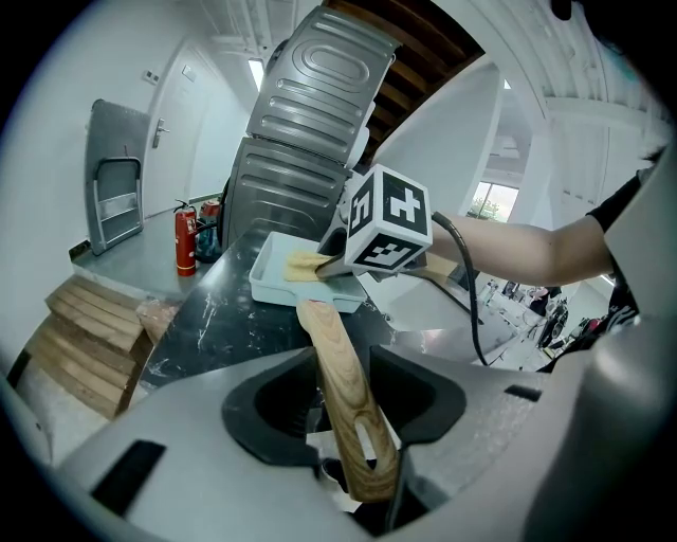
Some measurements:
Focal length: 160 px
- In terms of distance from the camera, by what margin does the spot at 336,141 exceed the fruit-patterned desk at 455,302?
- I don't see the fruit-patterned desk anywhere in the frame.
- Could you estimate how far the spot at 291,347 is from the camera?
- I'd estimate 15.5cm.
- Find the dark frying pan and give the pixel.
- I'd need a view that shows the dark frying pan, and this one doesn't.
